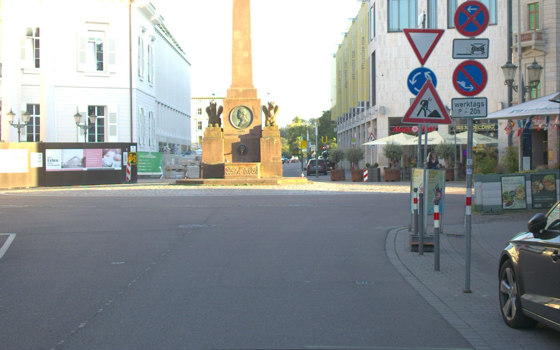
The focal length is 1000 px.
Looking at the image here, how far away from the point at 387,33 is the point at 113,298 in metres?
62.4

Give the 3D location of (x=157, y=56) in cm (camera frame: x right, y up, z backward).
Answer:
(-949, 898, -7836)

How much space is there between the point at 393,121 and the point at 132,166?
66.9ft

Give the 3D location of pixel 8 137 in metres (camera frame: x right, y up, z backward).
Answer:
(-17.80, 2.24, -65.87)

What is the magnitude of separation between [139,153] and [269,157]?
18702mm

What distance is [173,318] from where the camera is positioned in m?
9.67

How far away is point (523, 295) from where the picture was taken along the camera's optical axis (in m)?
8.83

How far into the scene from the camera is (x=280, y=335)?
873 centimetres

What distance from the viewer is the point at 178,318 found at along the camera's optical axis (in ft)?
31.6

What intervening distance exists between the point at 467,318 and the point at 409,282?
2700mm

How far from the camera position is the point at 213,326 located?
9.12 metres

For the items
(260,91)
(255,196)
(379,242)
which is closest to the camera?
(379,242)

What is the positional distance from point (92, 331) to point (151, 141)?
67268 millimetres

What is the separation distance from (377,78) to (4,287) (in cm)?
6648

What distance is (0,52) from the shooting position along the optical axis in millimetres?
64795

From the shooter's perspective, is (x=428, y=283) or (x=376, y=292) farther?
(x=428, y=283)

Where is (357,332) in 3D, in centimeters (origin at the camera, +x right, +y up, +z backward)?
(71, -142, -892)

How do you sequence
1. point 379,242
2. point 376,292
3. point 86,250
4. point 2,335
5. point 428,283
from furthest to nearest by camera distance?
point 379,242, point 86,250, point 428,283, point 376,292, point 2,335

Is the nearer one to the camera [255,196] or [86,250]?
[86,250]

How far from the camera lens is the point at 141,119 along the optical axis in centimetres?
7175

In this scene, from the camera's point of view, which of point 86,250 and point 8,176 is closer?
point 86,250

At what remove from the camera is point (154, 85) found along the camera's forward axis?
77.1 meters

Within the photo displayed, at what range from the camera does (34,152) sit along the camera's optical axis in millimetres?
56352
